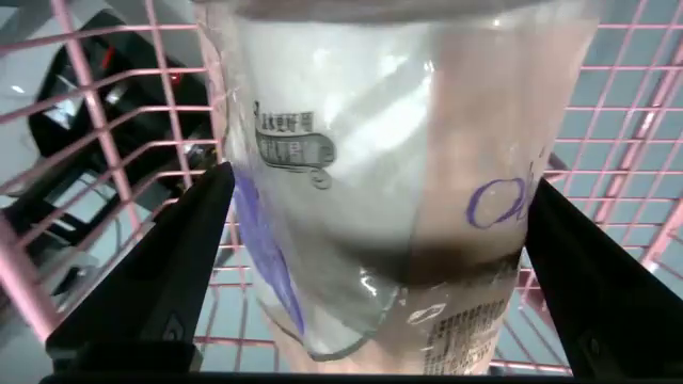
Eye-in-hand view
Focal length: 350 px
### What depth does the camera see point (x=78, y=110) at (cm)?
Depth: 61.4 centimeters.

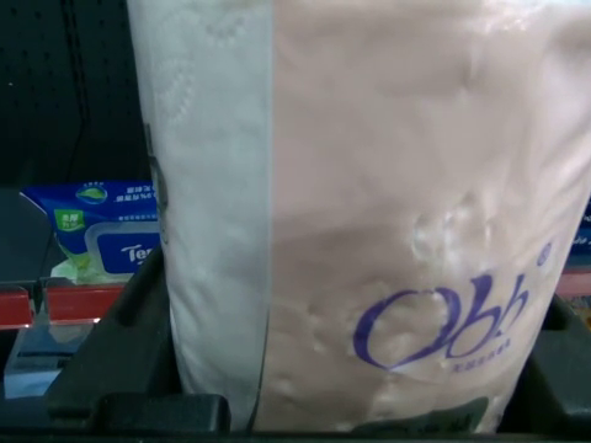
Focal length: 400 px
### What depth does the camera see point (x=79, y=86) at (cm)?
Depth: 54.8 centimeters.

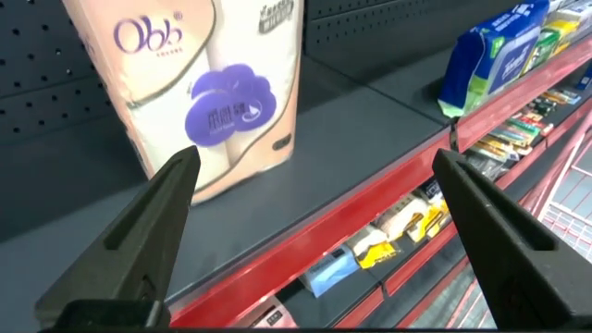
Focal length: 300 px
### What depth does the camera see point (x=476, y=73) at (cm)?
Depth: 37.0 centimeters.

